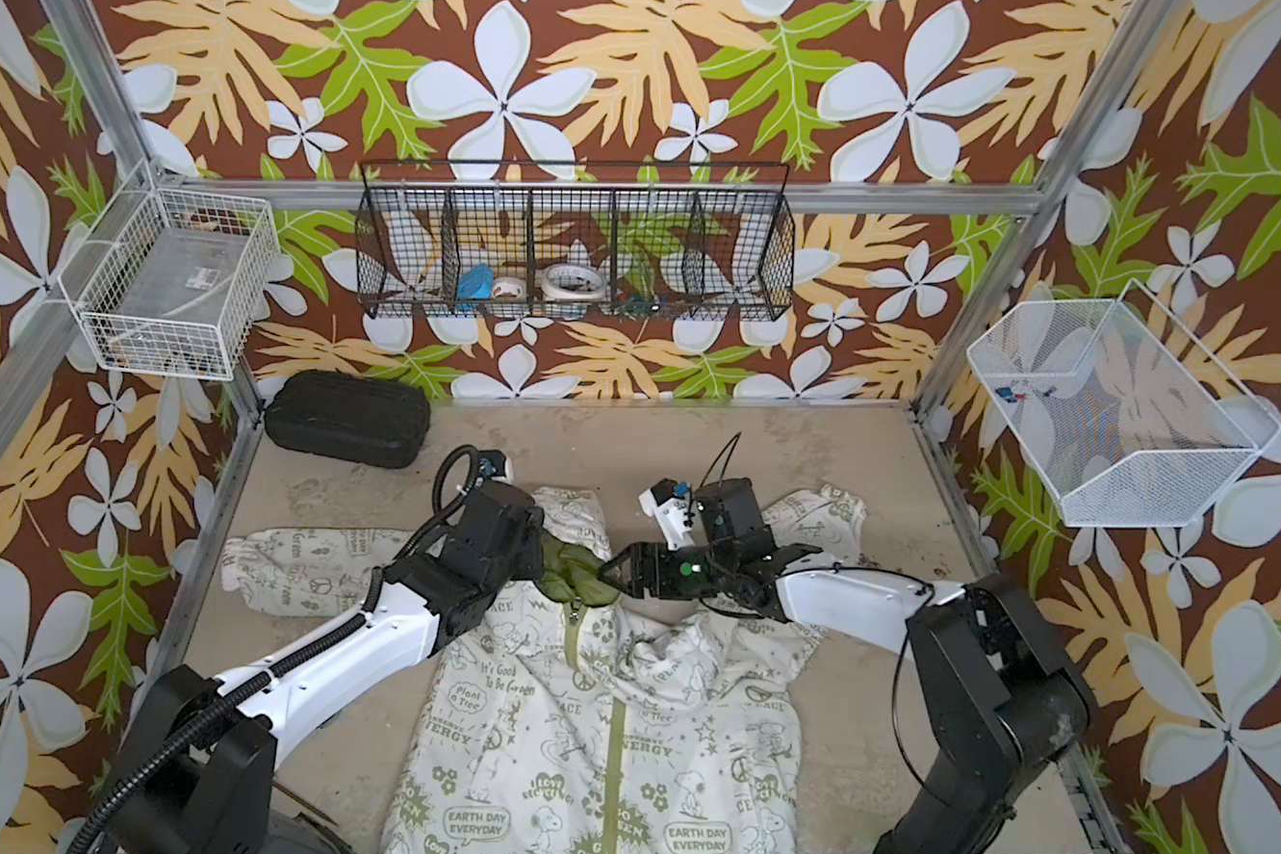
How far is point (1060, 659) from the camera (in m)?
0.50
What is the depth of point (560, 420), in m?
1.22
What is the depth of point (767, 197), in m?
0.93
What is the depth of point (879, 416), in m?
1.24
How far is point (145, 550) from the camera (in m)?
0.97
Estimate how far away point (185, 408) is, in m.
1.07
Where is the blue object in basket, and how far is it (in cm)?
(475, 284), 94.7 cm
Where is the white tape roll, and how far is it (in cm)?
(562, 281), 100.4 cm
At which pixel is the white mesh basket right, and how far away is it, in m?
(1124, 415), 0.829 m
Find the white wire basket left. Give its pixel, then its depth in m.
(174, 281), 0.879 m
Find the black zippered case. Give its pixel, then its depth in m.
(323, 414), 1.144 m
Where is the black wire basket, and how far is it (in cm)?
(499, 241), 99.7 cm
